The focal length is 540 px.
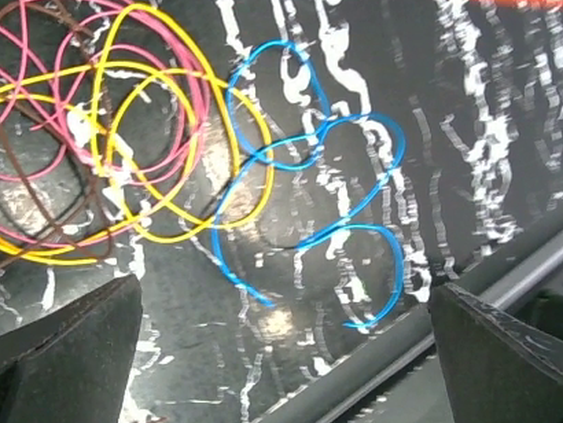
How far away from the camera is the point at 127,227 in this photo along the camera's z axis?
0.27 meters

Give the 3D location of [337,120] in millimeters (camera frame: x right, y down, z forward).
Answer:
(36, -59, 350)

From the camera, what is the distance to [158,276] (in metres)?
0.28

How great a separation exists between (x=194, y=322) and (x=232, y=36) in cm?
16.3

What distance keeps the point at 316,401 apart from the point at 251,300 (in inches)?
3.59

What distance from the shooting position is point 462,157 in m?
0.43

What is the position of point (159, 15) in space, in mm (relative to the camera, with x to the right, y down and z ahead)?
(-62, -100, 277)

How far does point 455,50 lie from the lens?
16.52 inches

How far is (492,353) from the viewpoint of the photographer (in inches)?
4.06

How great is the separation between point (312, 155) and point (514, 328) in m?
0.25

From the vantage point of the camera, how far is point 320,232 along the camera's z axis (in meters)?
0.34

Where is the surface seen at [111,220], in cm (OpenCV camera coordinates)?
(-8.5, 0.5, 27.0)

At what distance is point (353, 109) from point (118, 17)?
165mm

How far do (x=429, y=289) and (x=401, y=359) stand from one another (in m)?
0.06

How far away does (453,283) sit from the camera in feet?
1.40

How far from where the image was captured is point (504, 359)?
0.318 ft

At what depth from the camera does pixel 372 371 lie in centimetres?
38.3

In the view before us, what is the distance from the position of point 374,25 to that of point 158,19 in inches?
6.20

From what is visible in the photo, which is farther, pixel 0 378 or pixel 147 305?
pixel 147 305

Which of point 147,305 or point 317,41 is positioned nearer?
point 147,305

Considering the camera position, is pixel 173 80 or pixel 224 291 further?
pixel 224 291

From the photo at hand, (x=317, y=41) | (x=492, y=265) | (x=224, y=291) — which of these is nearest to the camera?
(x=224, y=291)

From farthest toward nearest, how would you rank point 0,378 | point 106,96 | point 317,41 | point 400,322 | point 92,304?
point 400,322, point 317,41, point 106,96, point 92,304, point 0,378
